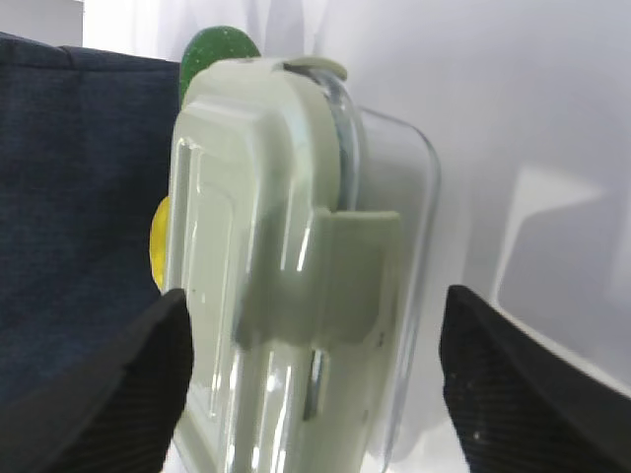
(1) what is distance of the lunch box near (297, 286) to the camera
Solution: Maybe 11.0 centimetres.
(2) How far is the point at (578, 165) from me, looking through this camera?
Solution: Its depth is about 11.1 centimetres.
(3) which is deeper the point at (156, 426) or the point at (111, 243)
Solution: The point at (111, 243).
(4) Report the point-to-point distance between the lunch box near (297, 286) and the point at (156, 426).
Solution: The distance is about 4.0 centimetres.
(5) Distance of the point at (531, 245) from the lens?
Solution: Somewhere near 12.2 centimetres.
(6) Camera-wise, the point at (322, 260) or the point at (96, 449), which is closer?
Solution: the point at (96, 449)
